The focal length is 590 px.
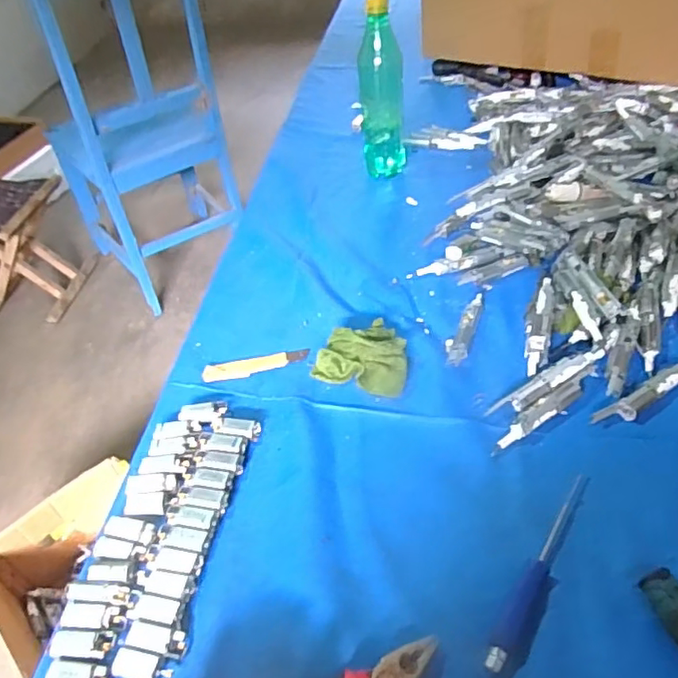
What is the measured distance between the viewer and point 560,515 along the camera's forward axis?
0.473 metres

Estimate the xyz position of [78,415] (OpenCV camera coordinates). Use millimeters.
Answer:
(-663, 197, 1492)

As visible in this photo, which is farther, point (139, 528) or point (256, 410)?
point (256, 410)

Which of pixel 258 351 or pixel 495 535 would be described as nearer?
pixel 495 535

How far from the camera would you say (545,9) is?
38.71 inches

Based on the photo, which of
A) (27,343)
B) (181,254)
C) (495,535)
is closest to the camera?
(495,535)

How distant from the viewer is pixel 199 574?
47.3 centimetres

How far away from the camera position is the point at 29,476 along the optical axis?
134.9 cm

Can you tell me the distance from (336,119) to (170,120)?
2.051 ft

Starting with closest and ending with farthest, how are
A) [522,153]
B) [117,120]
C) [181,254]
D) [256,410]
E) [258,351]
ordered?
[256,410] < [258,351] < [522,153] < [117,120] < [181,254]

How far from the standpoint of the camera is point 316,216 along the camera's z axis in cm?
85.3

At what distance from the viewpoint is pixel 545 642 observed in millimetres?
402

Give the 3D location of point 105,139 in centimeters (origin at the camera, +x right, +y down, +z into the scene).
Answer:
(-56.3, -48.0, 145.7)

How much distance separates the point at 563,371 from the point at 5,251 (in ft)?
5.189

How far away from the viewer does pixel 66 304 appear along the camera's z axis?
175.4 centimetres

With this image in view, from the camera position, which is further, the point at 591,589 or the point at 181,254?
the point at 181,254

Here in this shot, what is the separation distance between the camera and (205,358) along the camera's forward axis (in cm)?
66.1

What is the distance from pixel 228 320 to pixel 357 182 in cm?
33.7

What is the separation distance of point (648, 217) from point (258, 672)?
2.113 ft

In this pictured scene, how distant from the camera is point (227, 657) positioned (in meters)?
0.427

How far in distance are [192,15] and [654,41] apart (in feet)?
3.234

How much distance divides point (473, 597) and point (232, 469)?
0.779 ft

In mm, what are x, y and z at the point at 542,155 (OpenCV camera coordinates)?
(284, -256, 840)
